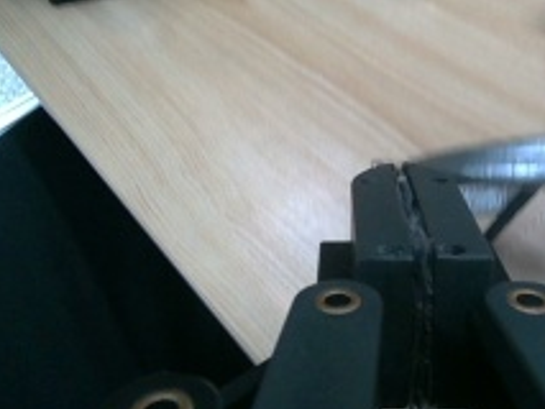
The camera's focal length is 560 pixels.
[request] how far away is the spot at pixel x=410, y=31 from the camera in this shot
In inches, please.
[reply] 9.0 in
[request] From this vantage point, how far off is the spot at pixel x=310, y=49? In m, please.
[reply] 0.234 m
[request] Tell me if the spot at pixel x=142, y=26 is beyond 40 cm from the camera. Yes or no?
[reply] No
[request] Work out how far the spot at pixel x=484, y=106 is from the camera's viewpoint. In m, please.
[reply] 0.198 m
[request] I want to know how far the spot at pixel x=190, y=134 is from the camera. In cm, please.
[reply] 21.9 cm
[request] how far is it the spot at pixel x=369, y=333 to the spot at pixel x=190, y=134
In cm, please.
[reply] 16.5 cm
